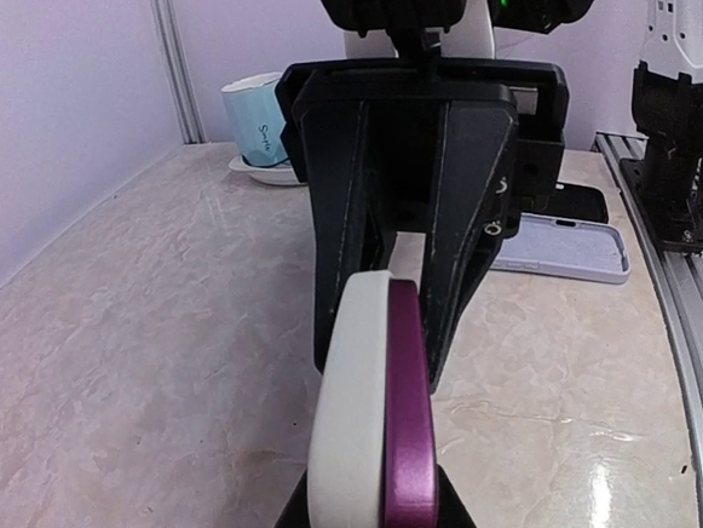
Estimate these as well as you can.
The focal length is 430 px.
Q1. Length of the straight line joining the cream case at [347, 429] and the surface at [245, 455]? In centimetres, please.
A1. 19.4 cm

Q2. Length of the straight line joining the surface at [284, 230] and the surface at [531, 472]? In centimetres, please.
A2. 31.8 cm

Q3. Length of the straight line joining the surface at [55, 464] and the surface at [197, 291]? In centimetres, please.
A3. 19.3 cm

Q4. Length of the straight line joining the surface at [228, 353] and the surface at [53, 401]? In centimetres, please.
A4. 15.6 cm

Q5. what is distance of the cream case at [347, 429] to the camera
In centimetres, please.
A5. 6.4 cm

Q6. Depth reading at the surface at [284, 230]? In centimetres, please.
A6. 42.6 cm

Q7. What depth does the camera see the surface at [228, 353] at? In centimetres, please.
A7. 29.6 cm

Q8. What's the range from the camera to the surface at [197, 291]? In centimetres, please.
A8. 36.3 cm

